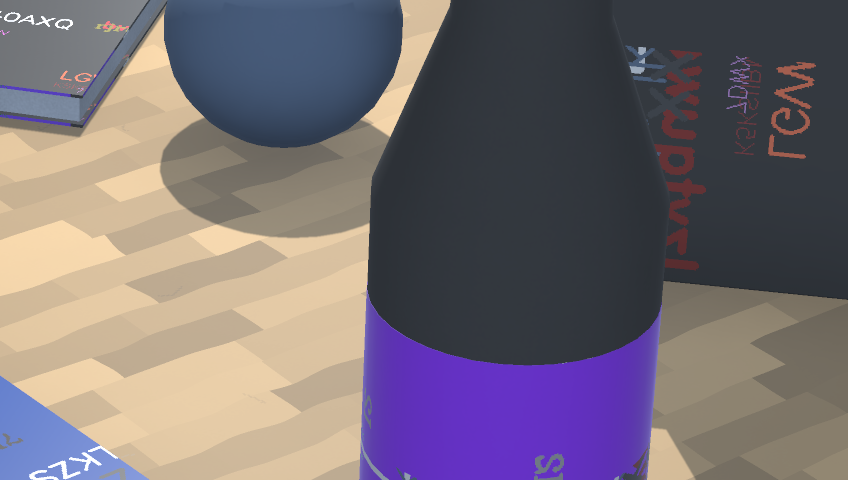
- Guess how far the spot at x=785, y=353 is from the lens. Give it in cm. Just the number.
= 91.9
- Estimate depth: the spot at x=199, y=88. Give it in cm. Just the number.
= 98.5
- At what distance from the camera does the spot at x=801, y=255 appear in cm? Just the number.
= 94.0
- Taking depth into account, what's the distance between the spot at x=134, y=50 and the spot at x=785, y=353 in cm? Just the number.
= 25.2
